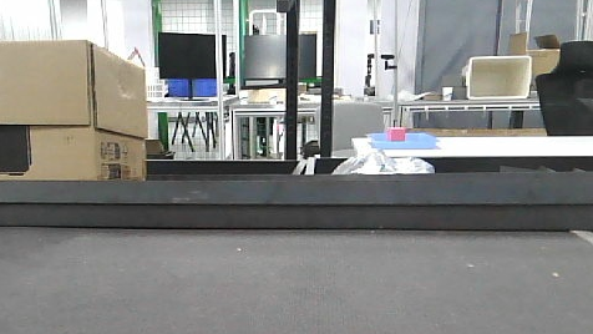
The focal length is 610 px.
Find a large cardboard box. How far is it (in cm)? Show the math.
Location: (39, 110)
Opposite edges: (2, 42), (2, 178)
Size in pixels = 178 − 42 = 136 px
True size ≈ 20.7 cm
Depth = focal length × true size / size in pixels = 610 × 20.7 / 136 = 92.8 cm
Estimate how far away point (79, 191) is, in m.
0.951
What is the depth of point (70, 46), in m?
0.932
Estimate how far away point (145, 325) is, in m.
0.598
